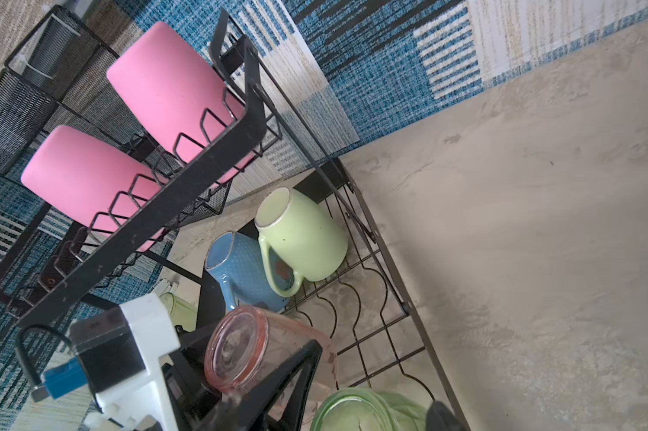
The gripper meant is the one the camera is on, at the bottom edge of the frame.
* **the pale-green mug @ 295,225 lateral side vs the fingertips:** Left
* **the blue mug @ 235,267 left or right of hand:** Left
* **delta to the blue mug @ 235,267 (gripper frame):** Left 117 mm, down 80 mm, forward 248 mm
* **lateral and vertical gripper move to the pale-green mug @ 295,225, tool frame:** Left 41 mm, down 31 mm
